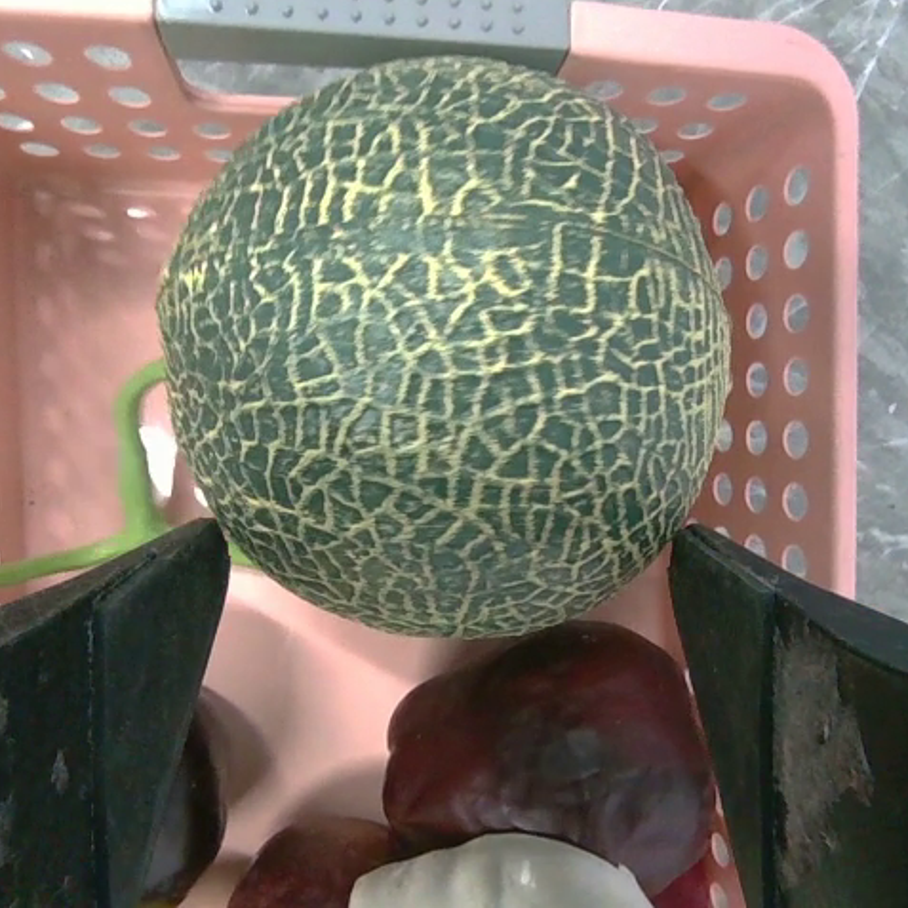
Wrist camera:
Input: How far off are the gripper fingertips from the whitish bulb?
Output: 80mm.
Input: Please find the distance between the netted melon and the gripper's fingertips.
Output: 52mm.
